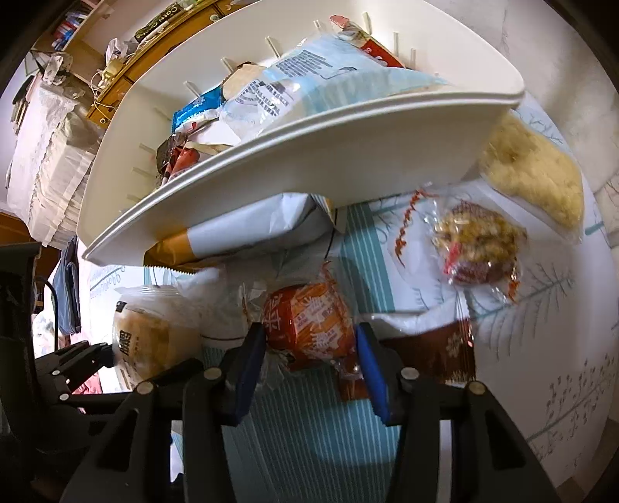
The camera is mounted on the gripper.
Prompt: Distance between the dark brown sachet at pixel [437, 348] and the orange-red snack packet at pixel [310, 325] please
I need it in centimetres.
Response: Just about 6.9 cm.

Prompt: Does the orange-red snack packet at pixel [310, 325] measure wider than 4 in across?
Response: No

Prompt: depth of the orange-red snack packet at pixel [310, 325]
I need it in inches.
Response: The orange-red snack packet at pixel [310, 325] sits about 4.1 in away.

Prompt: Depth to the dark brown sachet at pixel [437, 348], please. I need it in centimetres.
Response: Depth: 10.6 cm.

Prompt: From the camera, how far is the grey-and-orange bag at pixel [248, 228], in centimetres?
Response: 11.8 cm, roughly.

